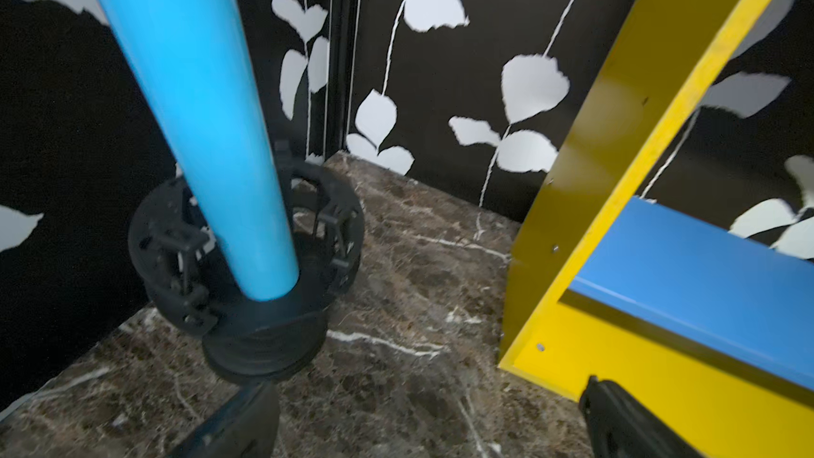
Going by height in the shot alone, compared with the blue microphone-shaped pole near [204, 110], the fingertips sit lower.
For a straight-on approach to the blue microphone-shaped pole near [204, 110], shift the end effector 7.6 centimeters left and 6.8 centimeters up.
